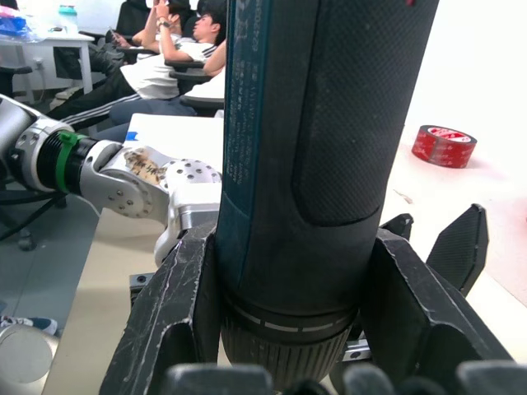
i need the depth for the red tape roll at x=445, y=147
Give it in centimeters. 59.5 centimeters
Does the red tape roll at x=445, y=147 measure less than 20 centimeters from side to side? yep
